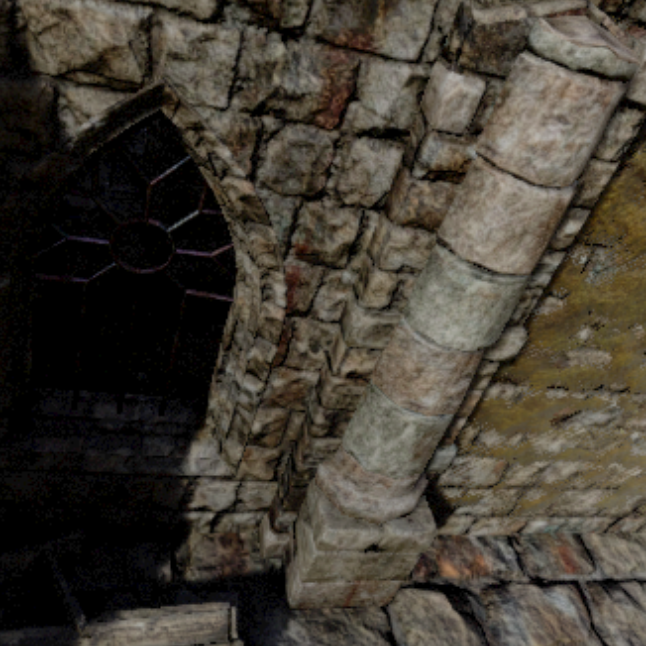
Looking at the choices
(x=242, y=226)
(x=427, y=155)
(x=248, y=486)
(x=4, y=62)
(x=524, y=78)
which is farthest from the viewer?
(x=248, y=486)

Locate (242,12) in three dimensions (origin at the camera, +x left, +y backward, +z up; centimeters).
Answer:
(42, -315, 160)

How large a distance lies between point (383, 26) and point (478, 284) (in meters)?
1.62

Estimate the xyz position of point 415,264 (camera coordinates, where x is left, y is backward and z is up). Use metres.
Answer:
(-0.59, -4.17, 0.39)

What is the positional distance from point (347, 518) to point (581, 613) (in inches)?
124

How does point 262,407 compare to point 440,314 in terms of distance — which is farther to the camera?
point 262,407

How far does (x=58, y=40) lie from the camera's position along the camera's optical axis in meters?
3.06

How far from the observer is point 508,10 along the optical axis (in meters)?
3.22

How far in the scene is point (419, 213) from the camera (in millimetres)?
3912

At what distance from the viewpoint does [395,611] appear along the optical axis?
20.1 feet

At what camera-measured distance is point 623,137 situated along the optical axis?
12.6 feet

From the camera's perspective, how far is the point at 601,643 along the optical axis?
21.5 ft

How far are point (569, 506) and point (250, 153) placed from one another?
5453 mm

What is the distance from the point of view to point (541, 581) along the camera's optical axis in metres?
6.90

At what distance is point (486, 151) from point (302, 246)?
1.30 metres

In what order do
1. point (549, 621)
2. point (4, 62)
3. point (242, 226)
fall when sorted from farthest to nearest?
point (549, 621), point (242, 226), point (4, 62)

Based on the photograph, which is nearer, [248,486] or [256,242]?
[256,242]

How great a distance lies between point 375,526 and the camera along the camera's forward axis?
5245mm

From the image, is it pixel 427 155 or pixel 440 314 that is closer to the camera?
pixel 427 155

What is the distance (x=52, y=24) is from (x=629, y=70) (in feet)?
9.64

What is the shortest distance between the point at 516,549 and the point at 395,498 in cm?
257

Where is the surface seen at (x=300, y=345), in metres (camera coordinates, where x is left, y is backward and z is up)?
(0.18, -4.77, -0.16)

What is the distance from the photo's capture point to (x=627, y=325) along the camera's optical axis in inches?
209
